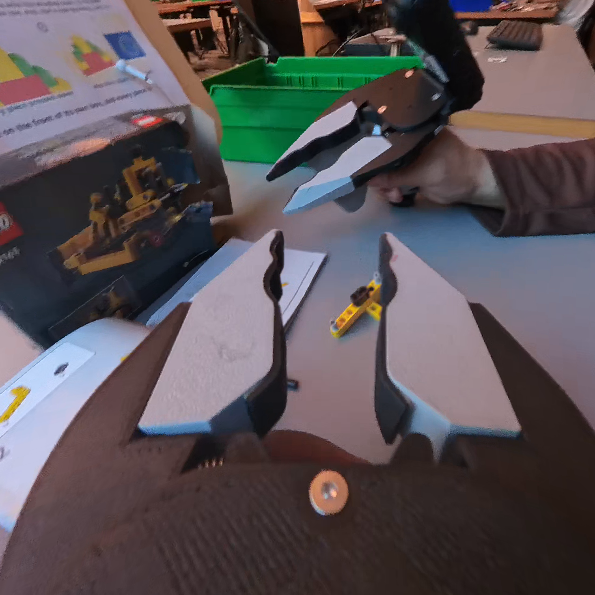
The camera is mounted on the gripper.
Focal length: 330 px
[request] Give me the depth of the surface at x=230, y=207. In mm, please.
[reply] 347 millimeters
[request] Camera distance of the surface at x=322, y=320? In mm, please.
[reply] 246 millimeters
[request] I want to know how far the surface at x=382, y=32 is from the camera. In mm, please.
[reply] 920 millimeters
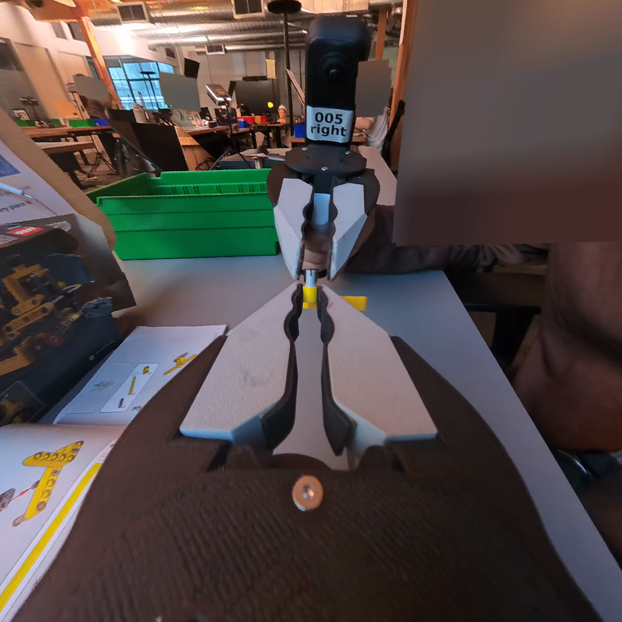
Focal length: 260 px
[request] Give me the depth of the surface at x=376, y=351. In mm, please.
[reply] 88 millimeters
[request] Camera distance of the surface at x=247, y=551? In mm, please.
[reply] 43 millimeters
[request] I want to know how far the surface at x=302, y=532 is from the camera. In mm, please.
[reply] 45 millimeters
